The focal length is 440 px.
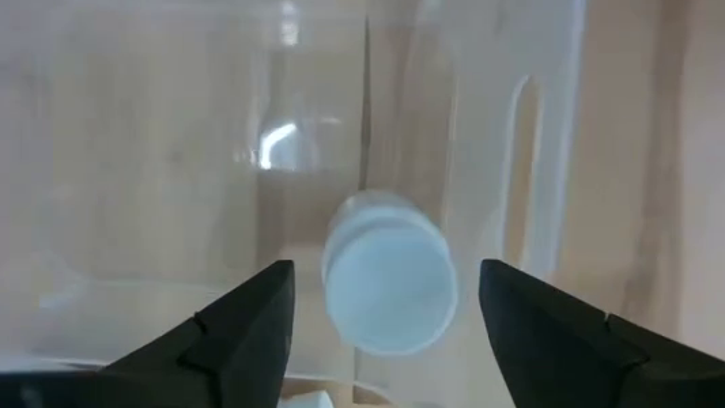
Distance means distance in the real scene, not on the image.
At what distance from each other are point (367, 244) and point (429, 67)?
10.0 cm

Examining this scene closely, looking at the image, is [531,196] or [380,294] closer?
[380,294]

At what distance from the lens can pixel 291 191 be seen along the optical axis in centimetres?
19.0

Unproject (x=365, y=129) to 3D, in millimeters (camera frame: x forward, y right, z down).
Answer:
(188, 1, -31)

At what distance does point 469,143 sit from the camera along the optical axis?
0.19 metres

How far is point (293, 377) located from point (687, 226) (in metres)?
0.19

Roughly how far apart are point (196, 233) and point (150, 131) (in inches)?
1.87

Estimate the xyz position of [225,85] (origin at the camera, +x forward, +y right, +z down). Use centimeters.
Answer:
(18.4, -5.7, -5.0)

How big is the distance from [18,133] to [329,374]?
0.17 metres

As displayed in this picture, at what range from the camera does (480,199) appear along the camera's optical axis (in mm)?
192

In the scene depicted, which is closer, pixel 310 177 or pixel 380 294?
pixel 380 294

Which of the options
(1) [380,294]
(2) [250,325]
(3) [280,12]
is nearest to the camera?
(2) [250,325]

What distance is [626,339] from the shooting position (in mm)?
69

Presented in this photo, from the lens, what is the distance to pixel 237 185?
0.19 meters

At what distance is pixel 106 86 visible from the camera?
18.4 centimetres

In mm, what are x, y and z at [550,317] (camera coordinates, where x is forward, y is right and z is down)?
(79, 33, 20)

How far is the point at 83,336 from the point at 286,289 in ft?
0.52

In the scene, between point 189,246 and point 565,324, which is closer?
point 565,324

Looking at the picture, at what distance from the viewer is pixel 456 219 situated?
0.19m

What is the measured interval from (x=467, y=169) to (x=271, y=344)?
0.13 metres

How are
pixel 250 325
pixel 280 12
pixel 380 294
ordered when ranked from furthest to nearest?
1. pixel 280 12
2. pixel 380 294
3. pixel 250 325

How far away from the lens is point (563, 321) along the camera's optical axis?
7.6cm

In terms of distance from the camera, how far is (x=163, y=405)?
1.71 inches
